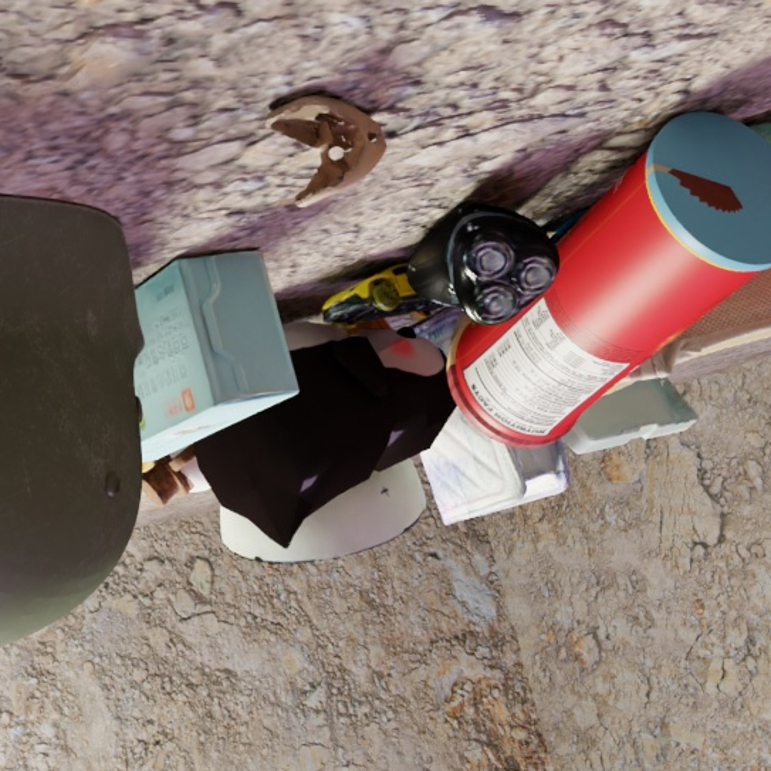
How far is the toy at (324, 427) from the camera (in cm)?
85.0
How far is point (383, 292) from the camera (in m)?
0.754
